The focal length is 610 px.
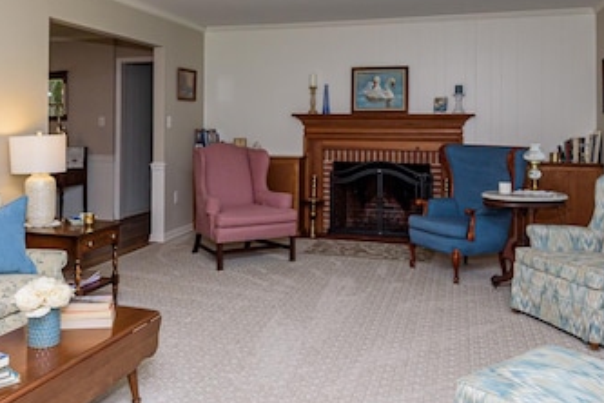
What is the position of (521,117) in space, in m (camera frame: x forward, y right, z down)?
(6.13, 2.11, -0.83)

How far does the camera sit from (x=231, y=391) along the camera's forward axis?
2.77 metres

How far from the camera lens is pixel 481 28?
612 cm

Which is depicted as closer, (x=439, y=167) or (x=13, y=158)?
(x=13, y=158)

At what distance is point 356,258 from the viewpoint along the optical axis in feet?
18.5

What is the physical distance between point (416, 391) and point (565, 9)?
4.42 m

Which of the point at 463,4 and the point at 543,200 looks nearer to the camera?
the point at 543,200

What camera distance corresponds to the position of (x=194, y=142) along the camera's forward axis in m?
6.70

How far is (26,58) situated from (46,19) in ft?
1.19

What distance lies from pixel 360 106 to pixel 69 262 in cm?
376

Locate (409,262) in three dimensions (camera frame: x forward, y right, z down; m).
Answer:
(5.48, 0.91, 0.52)

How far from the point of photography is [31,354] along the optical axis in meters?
2.11

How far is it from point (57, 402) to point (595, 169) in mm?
4639

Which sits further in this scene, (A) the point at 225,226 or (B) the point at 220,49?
(B) the point at 220,49

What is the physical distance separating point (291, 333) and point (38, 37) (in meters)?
2.66

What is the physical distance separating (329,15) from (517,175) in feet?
7.69

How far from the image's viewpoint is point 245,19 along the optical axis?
20.4 ft

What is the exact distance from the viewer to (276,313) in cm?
394

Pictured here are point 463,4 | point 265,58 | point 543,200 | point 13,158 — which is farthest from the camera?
point 265,58

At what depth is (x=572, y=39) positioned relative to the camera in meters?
5.95

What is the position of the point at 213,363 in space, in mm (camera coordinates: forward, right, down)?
(3069, -450, 805)

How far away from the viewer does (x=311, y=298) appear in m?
4.29

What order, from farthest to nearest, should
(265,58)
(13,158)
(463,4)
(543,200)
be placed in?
(265,58), (463,4), (543,200), (13,158)
